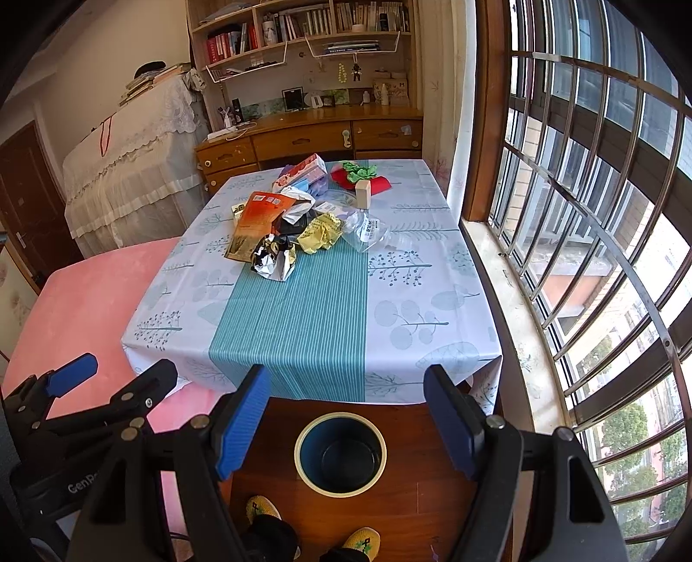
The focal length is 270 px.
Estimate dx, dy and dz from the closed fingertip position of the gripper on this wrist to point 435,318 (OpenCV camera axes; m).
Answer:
(0.121, -0.008, 0.220)

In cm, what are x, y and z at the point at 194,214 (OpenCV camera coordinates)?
(-88.2, -48.6, 130.1)

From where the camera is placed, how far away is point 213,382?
40.5 cm

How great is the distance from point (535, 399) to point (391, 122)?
1.19 meters

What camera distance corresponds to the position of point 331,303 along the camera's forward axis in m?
0.38

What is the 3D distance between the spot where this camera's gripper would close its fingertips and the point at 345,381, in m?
0.24

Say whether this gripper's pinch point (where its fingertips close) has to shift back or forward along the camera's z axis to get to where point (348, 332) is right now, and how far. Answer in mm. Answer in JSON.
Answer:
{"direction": "forward", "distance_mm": 220}

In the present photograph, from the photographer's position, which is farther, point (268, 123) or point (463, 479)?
point (268, 123)

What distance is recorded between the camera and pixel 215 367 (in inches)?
14.24

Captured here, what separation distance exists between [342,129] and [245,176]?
21.70 inches

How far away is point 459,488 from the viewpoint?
65.7cm

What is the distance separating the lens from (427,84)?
731 millimetres

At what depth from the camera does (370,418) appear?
2.839 ft

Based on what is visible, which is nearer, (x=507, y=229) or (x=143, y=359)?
(x=143, y=359)

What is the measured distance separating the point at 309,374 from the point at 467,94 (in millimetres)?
943

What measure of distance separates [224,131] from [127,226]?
0.89m

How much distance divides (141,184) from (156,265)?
0.84 meters

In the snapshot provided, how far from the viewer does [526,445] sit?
6.5 cm

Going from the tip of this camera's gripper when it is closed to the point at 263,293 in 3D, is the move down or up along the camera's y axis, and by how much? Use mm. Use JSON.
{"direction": "up", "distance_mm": 43}

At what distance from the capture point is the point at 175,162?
1059mm

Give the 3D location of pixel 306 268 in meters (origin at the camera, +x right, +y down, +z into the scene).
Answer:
(-0.067, -0.049, 0.437)

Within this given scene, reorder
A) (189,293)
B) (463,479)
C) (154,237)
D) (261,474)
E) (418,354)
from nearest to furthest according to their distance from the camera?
1. (418,354)
2. (189,293)
3. (463,479)
4. (261,474)
5. (154,237)

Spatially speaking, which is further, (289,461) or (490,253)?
(490,253)

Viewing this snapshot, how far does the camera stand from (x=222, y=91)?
1082mm

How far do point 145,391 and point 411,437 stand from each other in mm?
891

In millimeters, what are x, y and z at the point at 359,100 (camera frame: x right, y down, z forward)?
(78, -1197, 1282)

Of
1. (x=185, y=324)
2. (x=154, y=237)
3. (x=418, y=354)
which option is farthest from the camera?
(x=154, y=237)
